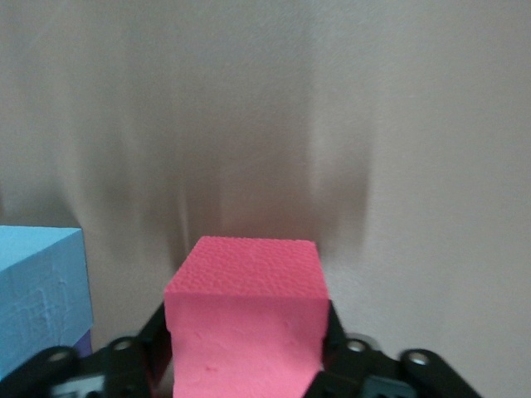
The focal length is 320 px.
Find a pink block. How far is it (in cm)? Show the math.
Pixel: (246, 300)
Opposite edges: (166, 317), (327, 317)
Span in the image = 327 − 166 = 161 px
Actual span ≈ 6.1 cm
Distance from the camera = focal length × actual span ÷ span in the image = 320 × 6.1 ÷ 161 = 12.1 cm
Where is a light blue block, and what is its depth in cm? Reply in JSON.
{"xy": [45, 296], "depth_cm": 14.6}
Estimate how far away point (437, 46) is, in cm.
14.5
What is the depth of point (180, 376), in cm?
12.8
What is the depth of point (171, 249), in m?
0.173
